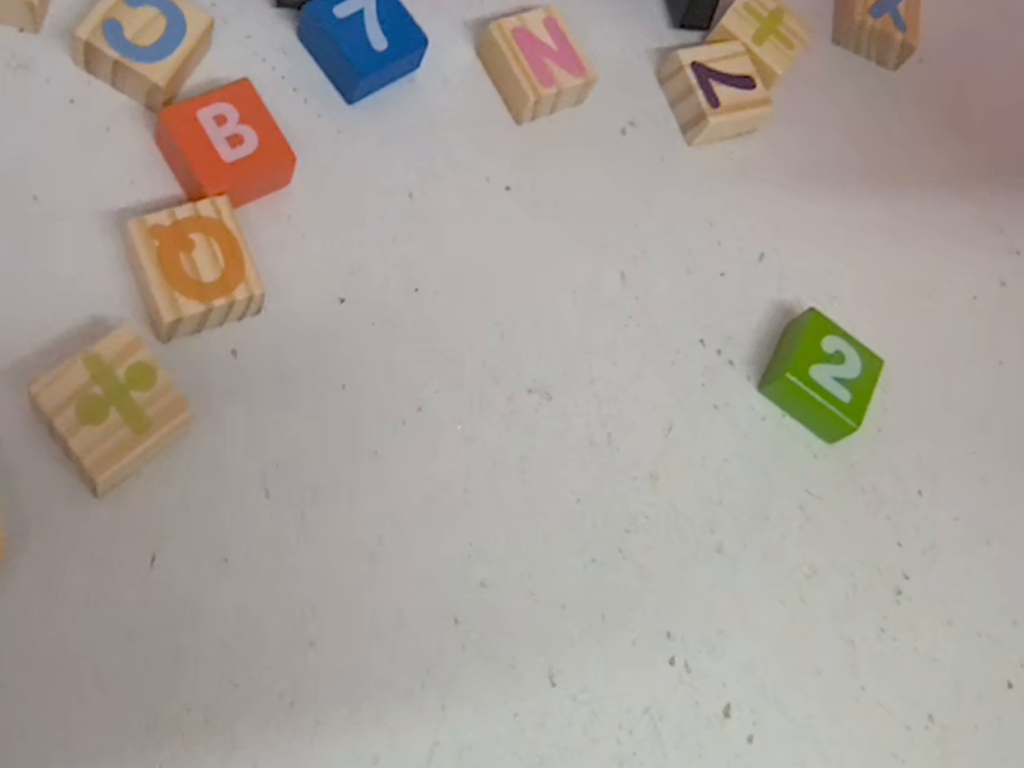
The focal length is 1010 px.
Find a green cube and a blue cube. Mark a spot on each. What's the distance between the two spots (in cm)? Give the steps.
Green cube: at (819, 380), depth ~ 31.8 cm
Blue cube: at (359, 30), depth ~ 31.1 cm
Offset in the image plane ~ 17.6 cm
Depth offset = 31.8 - 31.1 = 0.7 cm
Total distance = sqrt(offset in the image plane**2 + depth offset**2) = sqrt(17.6**2 + 0.7**2) = 17.6 cm
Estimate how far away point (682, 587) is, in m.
0.29
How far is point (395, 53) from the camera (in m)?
0.31
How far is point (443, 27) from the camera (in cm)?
34.1
